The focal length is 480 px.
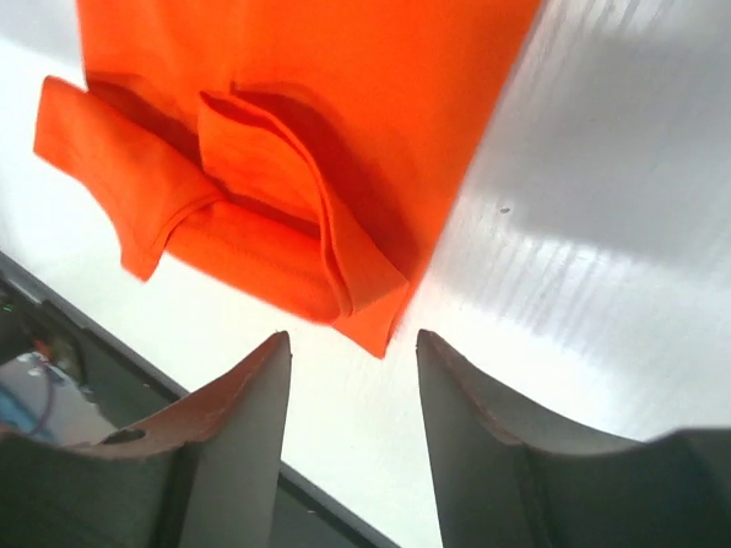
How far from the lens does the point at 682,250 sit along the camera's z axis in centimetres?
14.4

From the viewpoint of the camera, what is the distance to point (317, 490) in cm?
35.7

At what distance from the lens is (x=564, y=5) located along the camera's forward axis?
133 mm

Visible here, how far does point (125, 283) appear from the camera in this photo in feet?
1.21

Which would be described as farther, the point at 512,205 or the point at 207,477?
the point at 512,205

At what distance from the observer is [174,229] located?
0.20m

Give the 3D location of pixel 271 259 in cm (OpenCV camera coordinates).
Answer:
(-3.8, -0.6, 19.6)

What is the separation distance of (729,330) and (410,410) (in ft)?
0.47

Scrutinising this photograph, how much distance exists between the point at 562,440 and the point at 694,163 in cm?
10.6

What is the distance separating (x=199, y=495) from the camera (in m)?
0.06

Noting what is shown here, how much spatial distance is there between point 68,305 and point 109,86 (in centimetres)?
29.4

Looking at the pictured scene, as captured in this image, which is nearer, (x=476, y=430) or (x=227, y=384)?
(x=476, y=430)

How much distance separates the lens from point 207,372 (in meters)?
0.36

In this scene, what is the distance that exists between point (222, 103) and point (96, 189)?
0.09m

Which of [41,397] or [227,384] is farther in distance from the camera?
[41,397]

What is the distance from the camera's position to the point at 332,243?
17.3 centimetres

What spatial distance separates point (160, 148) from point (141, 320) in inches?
8.15

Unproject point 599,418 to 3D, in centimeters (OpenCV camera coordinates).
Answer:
(9.2, 5.7, 18.6)

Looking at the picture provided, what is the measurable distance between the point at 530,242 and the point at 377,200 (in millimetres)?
61

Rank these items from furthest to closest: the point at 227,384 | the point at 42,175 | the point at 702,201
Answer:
1. the point at 42,175
2. the point at 702,201
3. the point at 227,384

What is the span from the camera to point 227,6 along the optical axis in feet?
0.62

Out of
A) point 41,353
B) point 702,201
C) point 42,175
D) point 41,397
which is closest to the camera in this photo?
point 702,201

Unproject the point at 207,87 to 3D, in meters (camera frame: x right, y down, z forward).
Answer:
(-0.071, -0.085, 0.216)
